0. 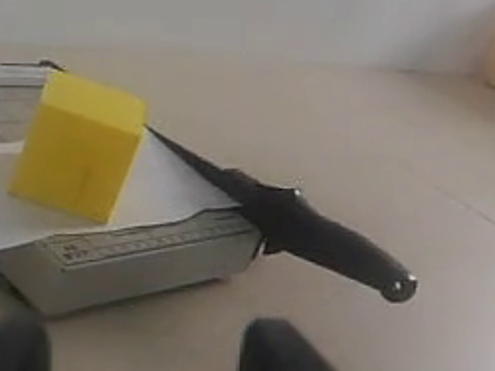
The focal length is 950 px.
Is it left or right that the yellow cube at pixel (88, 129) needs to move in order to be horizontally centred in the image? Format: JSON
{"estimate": "right"}
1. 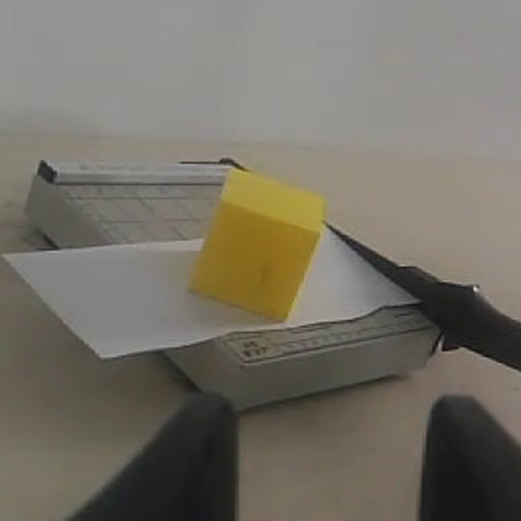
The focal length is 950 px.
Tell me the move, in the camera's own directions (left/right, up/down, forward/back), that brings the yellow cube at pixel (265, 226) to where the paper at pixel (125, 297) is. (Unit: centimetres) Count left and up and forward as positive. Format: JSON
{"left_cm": 7.5, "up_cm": -3.9, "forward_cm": -1.6}
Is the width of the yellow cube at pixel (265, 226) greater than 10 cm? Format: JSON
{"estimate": false}
